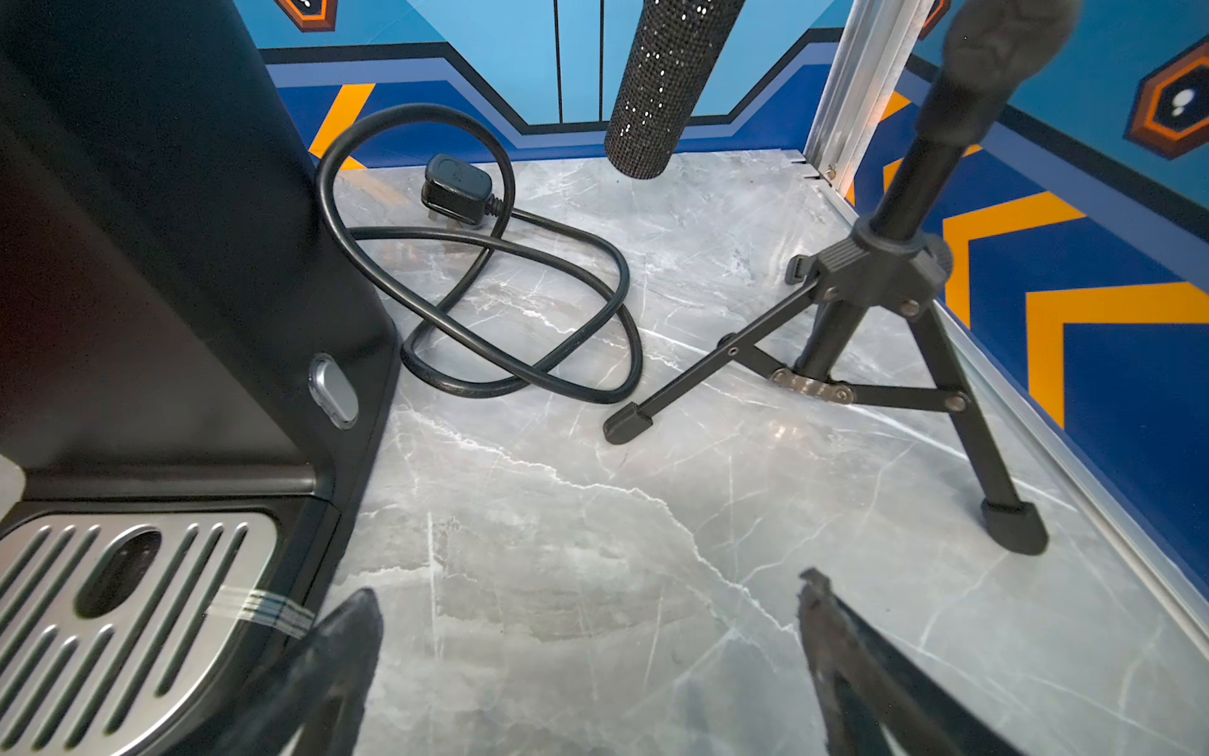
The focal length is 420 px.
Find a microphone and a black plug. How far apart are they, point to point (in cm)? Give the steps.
Microphone: pixel (682, 35), depth ~ 18.3 cm
Black plug: pixel (455, 193), depth ~ 28.9 cm
Gap in the image plane ~ 13.4 cm
Depth gap = 28.9 - 18.3 = 10.6 cm
Distance = sqrt(gap in the image plane**2 + depth gap**2) = sqrt(13.4**2 + 10.6**2) = 17.1 cm
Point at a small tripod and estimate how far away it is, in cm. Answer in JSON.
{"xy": [888, 269], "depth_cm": 15.0}
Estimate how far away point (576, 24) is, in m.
0.354
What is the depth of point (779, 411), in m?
0.218
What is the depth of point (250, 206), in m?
0.137
